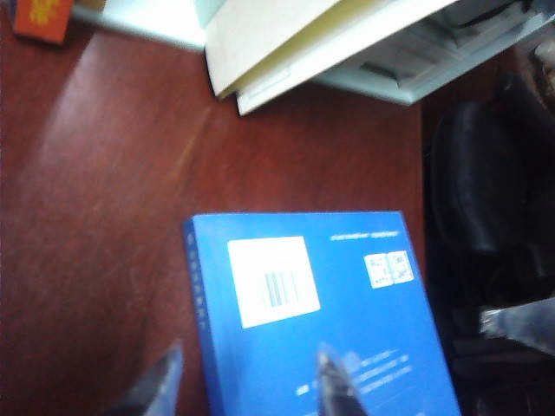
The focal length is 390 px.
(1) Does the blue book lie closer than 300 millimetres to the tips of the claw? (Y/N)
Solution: Y.
